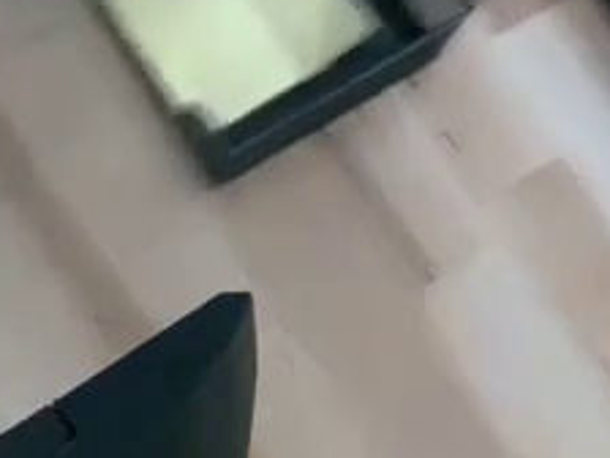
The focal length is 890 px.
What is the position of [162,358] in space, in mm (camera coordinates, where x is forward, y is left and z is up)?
(86, 13, -12)

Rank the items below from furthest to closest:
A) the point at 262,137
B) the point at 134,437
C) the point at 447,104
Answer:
the point at 447,104 > the point at 262,137 > the point at 134,437

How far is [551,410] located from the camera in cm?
32.3

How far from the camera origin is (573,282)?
334 mm

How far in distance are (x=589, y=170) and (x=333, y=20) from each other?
11.6 cm

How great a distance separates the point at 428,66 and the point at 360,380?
0.123 m

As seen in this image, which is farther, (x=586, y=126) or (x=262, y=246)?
(x=586, y=126)

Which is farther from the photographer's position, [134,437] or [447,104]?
[447,104]

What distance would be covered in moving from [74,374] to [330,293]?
90 millimetres

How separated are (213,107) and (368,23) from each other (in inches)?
2.69

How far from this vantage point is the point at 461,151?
1.112 feet

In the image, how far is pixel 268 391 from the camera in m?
0.312

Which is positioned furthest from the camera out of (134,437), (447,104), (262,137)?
(447,104)

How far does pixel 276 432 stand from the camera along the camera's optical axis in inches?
12.17

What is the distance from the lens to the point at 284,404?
311 mm

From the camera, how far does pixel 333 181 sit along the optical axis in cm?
33.0

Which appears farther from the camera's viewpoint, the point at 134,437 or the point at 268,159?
the point at 268,159

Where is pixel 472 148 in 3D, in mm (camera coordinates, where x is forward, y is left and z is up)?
(340, -65, 31)

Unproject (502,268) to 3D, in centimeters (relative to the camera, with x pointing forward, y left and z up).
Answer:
(33.1, -7.5, -1.5)

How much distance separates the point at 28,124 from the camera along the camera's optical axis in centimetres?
32.0

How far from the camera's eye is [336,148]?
333mm

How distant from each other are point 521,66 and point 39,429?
0.307 metres

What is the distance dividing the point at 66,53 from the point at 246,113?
0.068m
